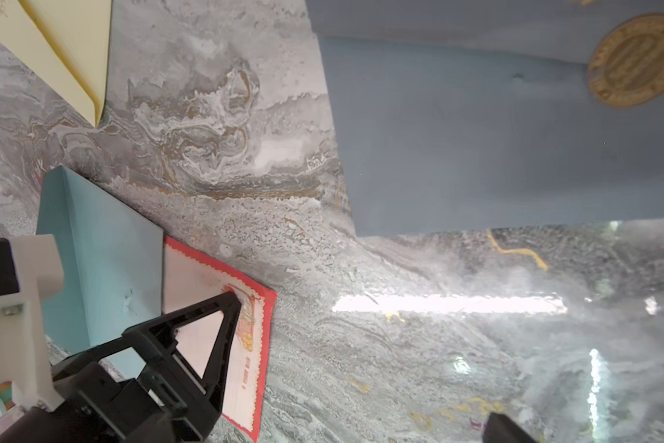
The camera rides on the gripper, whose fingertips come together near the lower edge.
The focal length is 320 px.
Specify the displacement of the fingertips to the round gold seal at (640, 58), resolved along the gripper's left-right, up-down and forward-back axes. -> Right: 102 millimetres, up: 93 millimetres, forward: 59 millimetres.
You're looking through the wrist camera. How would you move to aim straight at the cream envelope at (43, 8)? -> Left: 185 millimetres, up: 124 millimetres.
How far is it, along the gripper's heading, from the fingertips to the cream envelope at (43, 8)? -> Roughly 188 millimetres.
